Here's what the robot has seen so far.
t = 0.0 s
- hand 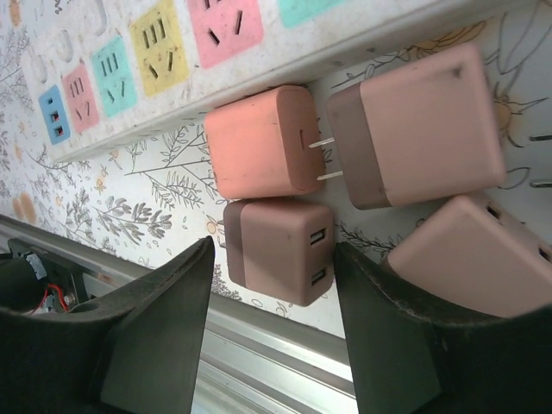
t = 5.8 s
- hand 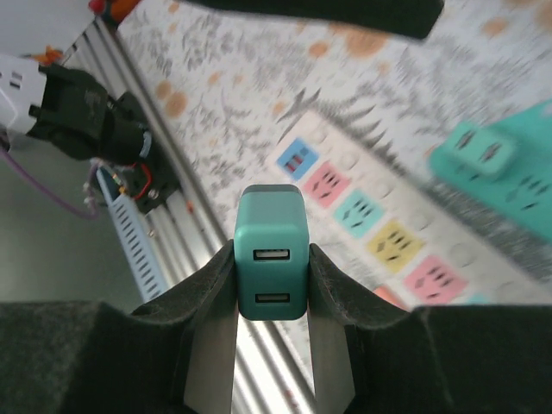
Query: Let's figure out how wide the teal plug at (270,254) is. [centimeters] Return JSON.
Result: {"answer_cm": 2.5}
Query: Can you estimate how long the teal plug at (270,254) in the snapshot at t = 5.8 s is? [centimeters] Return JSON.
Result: {"answer_cm": 5.3}
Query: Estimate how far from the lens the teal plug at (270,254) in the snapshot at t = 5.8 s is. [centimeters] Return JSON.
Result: {"answer_cm": 11.8}
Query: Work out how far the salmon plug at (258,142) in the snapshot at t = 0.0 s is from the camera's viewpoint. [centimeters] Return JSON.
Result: {"answer_cm": 13.1}
